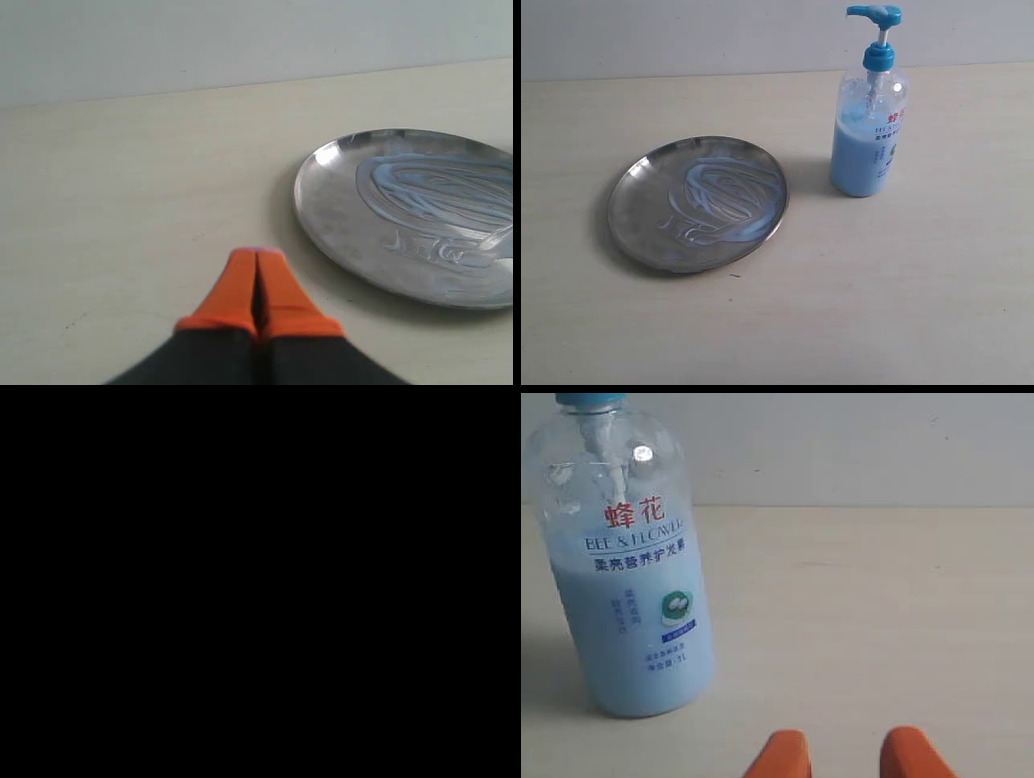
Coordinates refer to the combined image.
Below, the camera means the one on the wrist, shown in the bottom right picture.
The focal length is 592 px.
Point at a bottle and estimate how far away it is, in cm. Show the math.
Location: (631, 574)
Edge pixels: (546, 548), (691, 507)
Size in pixels = √((691 - 546)² + (548 - 507)²) = 151 px
Real size ≈ 8.3 cm
Depth = focal length · real size / size in pixels = 592 · 8.3 / 151 = 32.5 cm
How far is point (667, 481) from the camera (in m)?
0.334
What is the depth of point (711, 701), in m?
0.410
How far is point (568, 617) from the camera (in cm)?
35.9
